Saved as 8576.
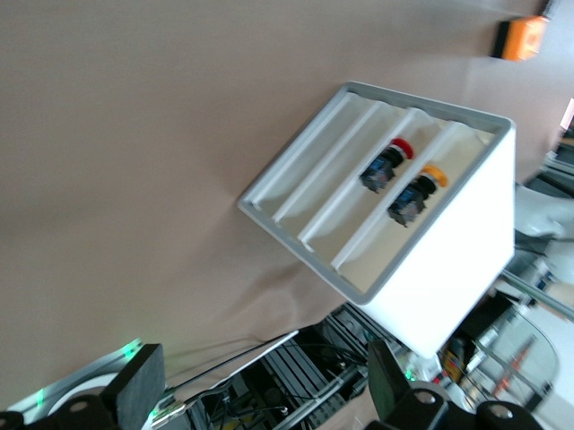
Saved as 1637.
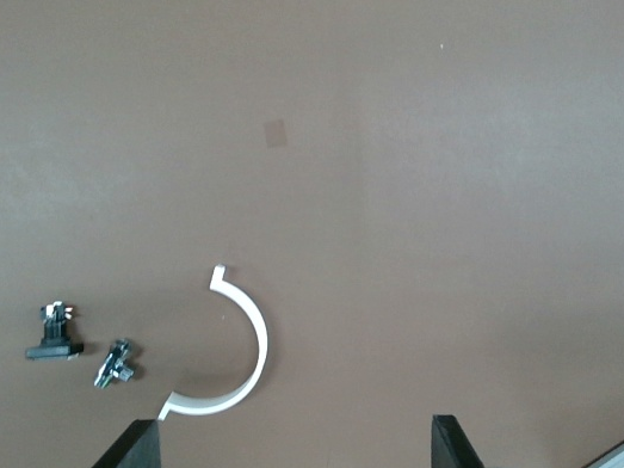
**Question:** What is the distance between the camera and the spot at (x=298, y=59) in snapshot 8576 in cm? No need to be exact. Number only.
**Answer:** 52

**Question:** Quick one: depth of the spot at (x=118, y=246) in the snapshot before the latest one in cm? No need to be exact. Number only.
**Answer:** 49

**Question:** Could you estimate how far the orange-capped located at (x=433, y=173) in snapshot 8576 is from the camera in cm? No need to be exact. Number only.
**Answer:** 43

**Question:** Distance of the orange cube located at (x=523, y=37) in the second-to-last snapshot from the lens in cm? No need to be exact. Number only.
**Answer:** 73

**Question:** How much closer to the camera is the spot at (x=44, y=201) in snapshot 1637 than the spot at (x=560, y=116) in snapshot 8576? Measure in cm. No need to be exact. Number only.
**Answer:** 70

